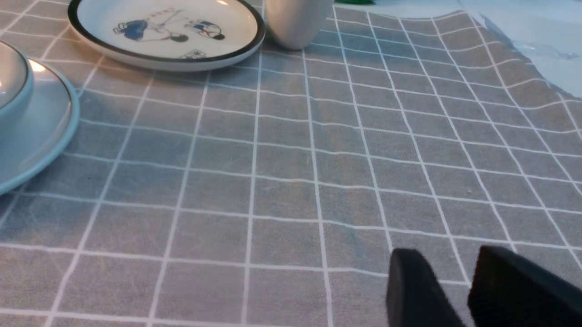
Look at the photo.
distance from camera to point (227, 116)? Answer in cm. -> The distance from the camera to point (227, 116) is 35.8 centimeters.
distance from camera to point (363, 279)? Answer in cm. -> The distance from the camera to point (363, 279) is 26.2 centimeters.
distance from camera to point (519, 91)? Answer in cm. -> The distance from the camera to point (519, 91) is 48.3 centimeters.
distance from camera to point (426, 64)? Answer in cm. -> The distance from the camera to point (426, 64) is 50.1 centimeters.
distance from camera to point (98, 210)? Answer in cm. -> The distance from the camera to point (98, 210) is 26.3 centimeters.
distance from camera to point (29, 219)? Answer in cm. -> The distance from the camera to point (29, 219) is 24.8 centimeters.
